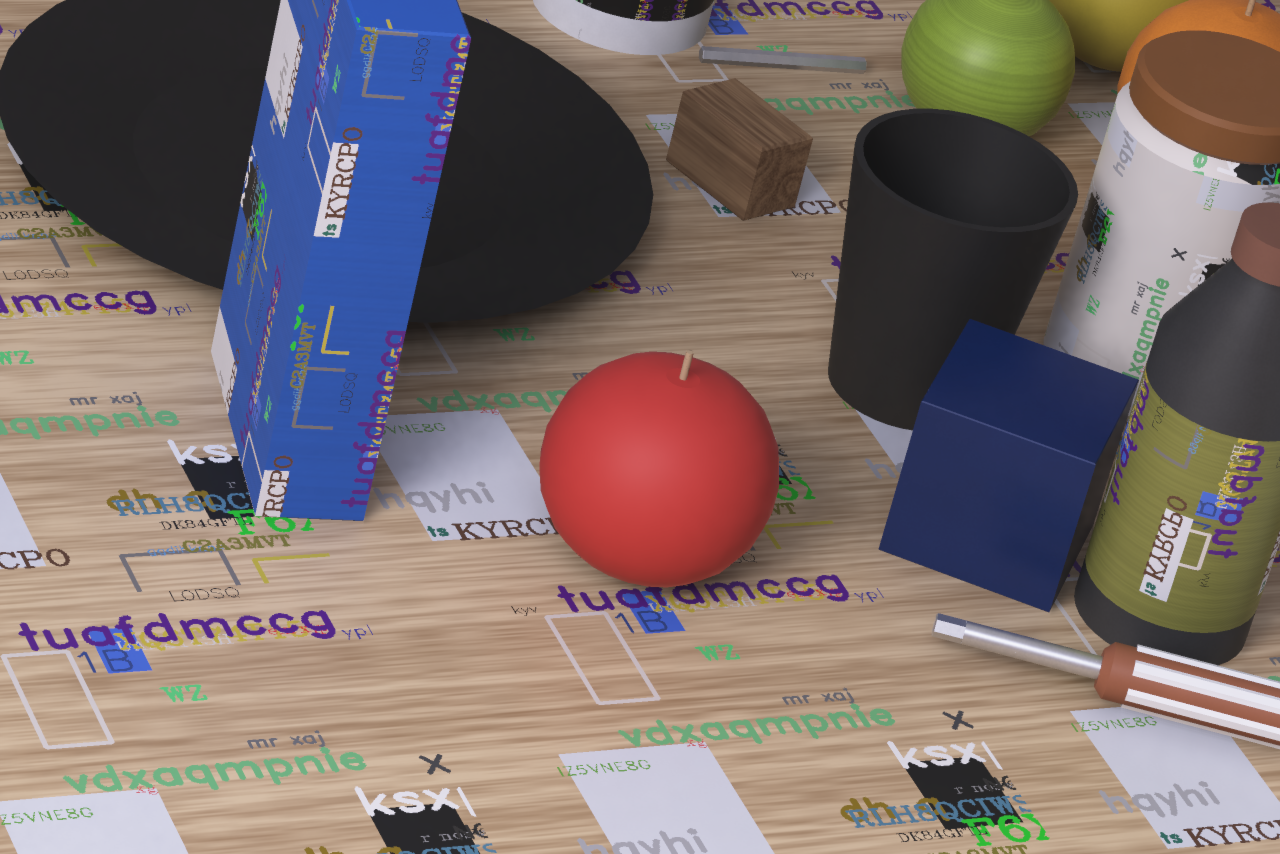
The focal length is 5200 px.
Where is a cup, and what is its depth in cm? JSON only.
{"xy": [937, 248], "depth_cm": 174.5}
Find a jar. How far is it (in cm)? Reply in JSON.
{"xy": [1168, 191], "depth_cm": 177.7}
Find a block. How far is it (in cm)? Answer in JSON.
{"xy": [1008, 464], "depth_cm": 169.8}
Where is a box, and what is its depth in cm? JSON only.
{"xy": [333, 243], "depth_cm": 161.4}
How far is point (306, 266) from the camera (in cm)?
161.8
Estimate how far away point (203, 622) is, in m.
1.616
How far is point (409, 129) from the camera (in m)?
1.596
